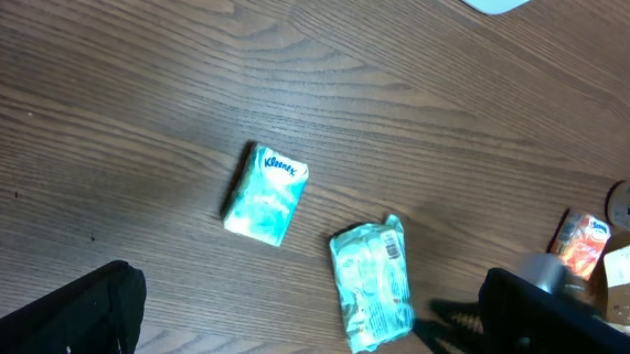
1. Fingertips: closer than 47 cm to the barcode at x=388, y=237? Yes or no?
yes
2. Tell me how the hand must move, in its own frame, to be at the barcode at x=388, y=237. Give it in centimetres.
8 cm to the right, 15 cm down, 20 cm forward
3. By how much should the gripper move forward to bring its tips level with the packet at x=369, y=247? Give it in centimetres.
19 cm
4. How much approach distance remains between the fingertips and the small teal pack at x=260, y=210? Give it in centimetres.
18 cm
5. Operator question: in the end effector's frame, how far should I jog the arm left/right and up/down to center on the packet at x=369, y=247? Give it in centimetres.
6 cm to the right, 15 cm down
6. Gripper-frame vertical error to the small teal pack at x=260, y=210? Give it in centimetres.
10 cm down
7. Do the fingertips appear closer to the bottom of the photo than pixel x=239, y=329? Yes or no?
no
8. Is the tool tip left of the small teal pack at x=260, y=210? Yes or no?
no
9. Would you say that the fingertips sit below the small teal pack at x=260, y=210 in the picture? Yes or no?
yes
